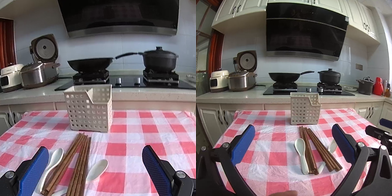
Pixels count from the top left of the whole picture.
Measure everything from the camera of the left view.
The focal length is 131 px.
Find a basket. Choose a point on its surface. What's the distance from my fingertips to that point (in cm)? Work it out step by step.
Where the fingertips would meet: at (96, 149), depth ≈ 12.9 cm
Basket: at (89, 110), depth ≈ 42.3 cm
Forward = object depth − fingertip depth = 42.3 − 12.9 = 29.4 cm
Right of the fingertips ≈ -2.0 cm
Down from the fingertips ≈ -4.7 cm
Total distance = √(forward² + right² + down²) = √(29.4² + (-2.0)² + (-4.7)²) = 29.8 cm
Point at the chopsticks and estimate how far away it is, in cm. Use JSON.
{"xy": [78, 166], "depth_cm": 29.9}
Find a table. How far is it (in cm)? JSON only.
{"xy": [133, 192], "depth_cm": 22.2}
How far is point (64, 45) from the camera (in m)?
1.08
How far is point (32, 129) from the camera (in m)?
0.51
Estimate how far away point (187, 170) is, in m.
0.24
